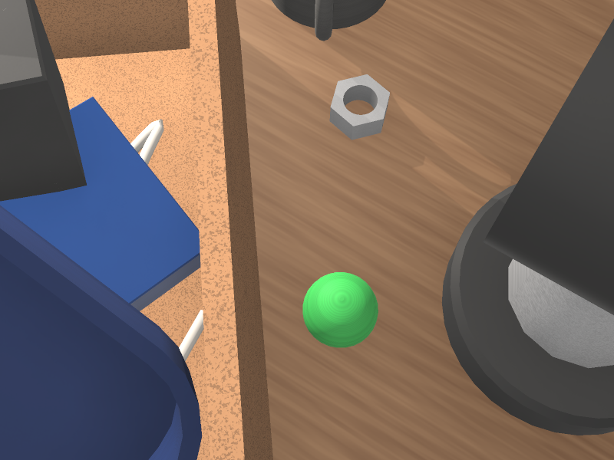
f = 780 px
The ball at (340,310) is at a depth of 15 inches.
The camera sees the surface at (357,449) at a depth of 16 inches.
Taking depth into account, the ball at (340,310) and the surface at (93,256) are 5 inches apart.
